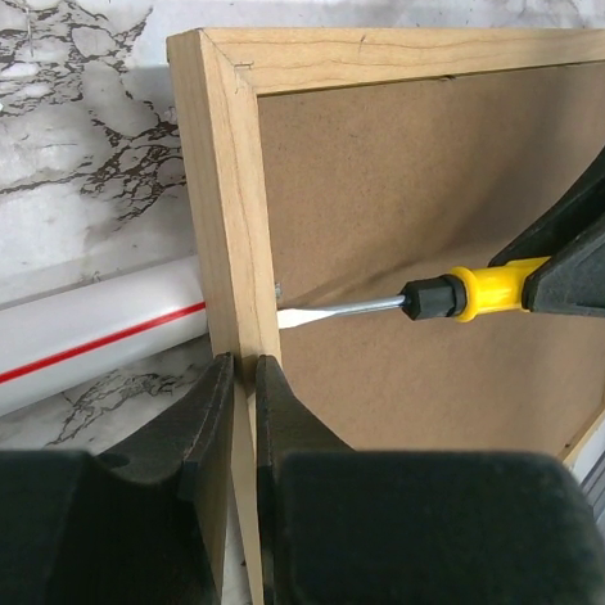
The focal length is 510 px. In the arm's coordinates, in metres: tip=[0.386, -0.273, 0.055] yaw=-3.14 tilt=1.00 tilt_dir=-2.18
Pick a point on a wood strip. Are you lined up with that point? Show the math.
Wood strip: at (217, 107)
Going straight down, the gripper lands at: (246, 366)
Offset right in the picture ≈ -0.016 m
Offset up in the picture ≈ 0.070 m
Picture right, in the arm's axes = (cos(yaw), sin(yaw)) = (cos(-3.14), sin(-3.14)) = (-1.000, -0.002)
Picture up, in the arm's axes = (-sin(yaw), cos(yaw)) = (0.002, -1.000)
Move = offset right × picture right + offset up × picture up = -0.016 × (-1.000, -0.002) + 0.070 × (0.002, -1.000) = (0.016, -0.070) m
Target = tip + move = (0.386, -0.273) + (0.016, -0.070) = (0.402, -0.343) m
Distance to move = √(0.016² + (-0.070)²) = 0.072 m
Lined up (within 0.02 m)? 0.072 ≥ 0.02, so no
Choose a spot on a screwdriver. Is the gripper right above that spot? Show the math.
Screwdriver: at (465, 293)
Going straight down, the gripper lands at: (246, 366)
Offset right in the picture ≈ 0.069 m
Offset up in the picture ≈ 0.020 m
Picture right, in the arm's axes = (cos(yaw), sin(yaw)) = (cos(-3.14), sin(-3.14)) = (-1.000, -0.002)
Picture up, in the arm's axes = (-sin(yaw), cos(yaw)) = (0.002, -1.000)
Move = offset right × picture right + offset up × picture up = 0.069 × (-1.000, -0.002) + 0.020 × (0.002, -1.000) = (-0.069, -0.020) m
Target = tip + move = (0.386, -0.273) + (-0.069, -0.020) = (0.317, -0.293) m
Distance to move = √((-0.069)² + (-0.020)²) = 0.072 m
Lined up (within 0.02 m)? 0.072 ≥ 0.02, so no
